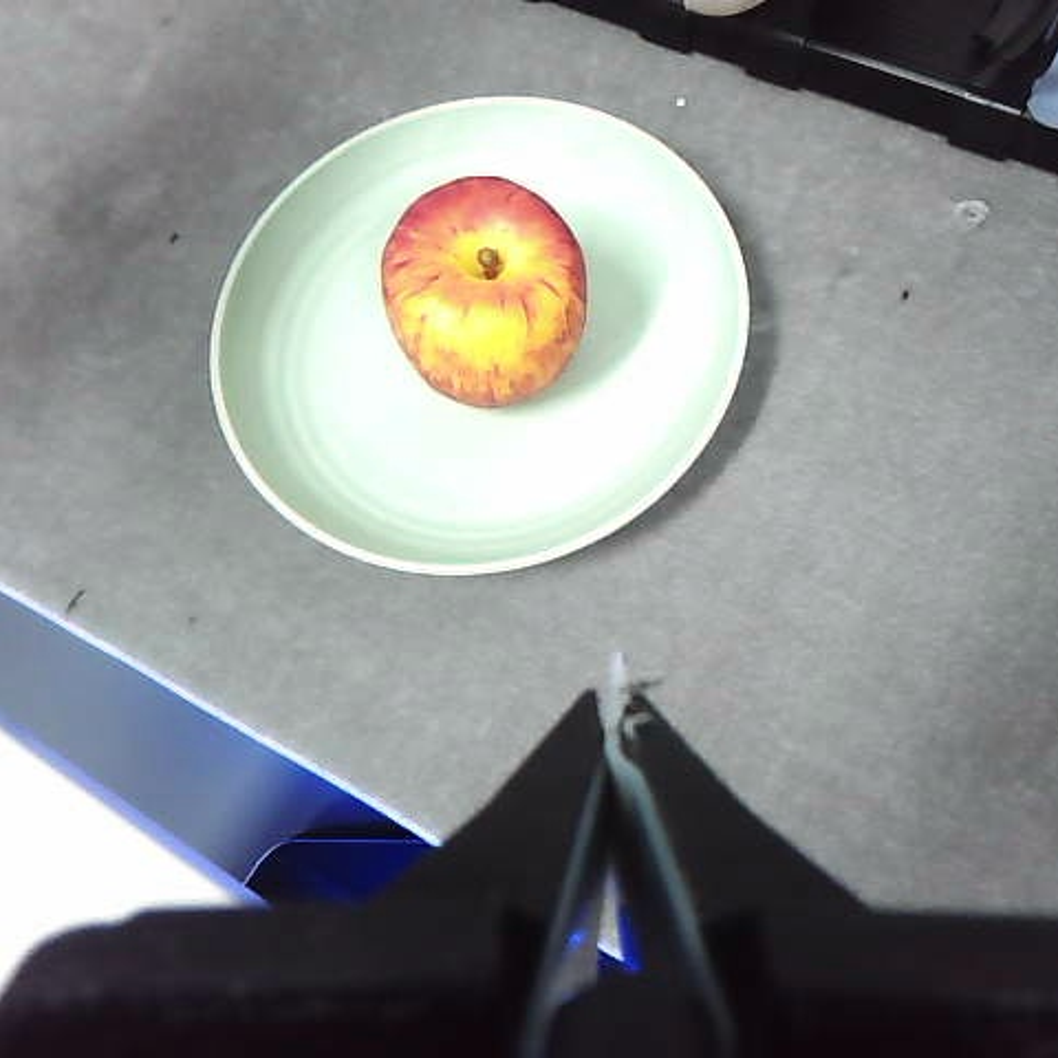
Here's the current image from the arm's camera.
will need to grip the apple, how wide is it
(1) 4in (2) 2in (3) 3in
3

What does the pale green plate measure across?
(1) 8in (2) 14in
1

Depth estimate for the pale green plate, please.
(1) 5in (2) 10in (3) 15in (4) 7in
3

